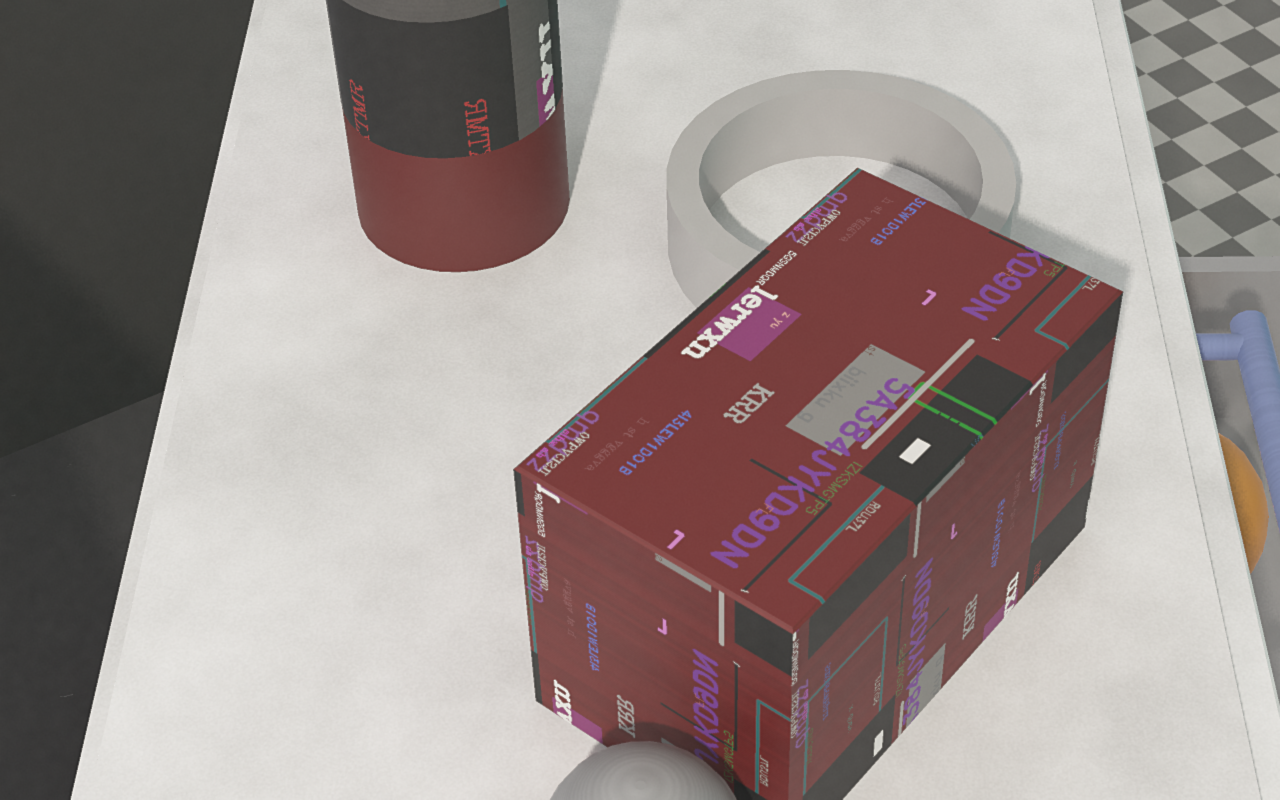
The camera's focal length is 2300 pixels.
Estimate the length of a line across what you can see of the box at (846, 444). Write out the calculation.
Real span ≈ 14.6 cm
Edges: (589, 734), (1024, 245)
Span in pixels = sqrt((1024 - 589)^2 + (734 - 245)^2) = 654 px
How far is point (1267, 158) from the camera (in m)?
2.566
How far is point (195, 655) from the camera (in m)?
0.537
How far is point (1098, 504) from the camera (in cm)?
56.3
